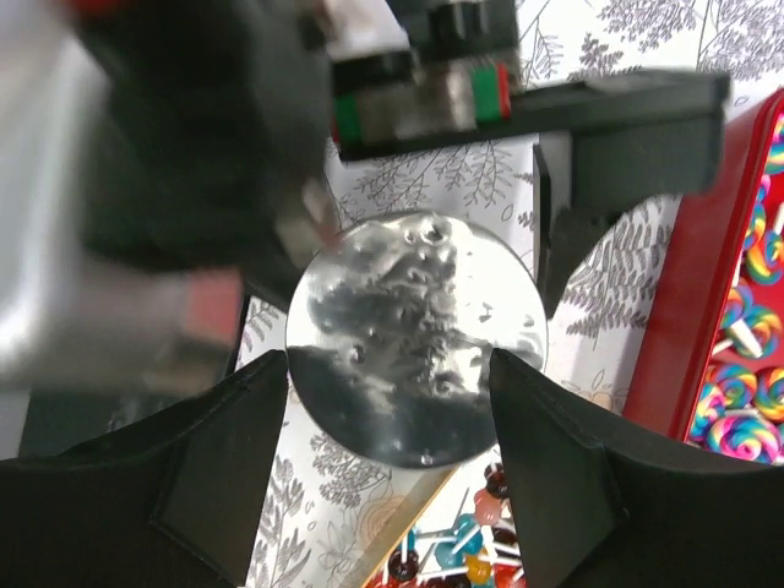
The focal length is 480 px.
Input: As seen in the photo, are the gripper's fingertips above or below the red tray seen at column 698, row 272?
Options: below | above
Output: below
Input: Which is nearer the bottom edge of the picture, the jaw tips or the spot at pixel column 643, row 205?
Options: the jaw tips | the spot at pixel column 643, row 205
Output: the jaw tips
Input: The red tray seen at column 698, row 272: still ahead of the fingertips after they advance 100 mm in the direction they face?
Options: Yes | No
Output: No
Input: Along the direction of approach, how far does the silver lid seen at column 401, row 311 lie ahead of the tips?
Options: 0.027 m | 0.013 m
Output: 0.013 m
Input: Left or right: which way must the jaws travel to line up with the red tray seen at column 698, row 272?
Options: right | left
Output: right
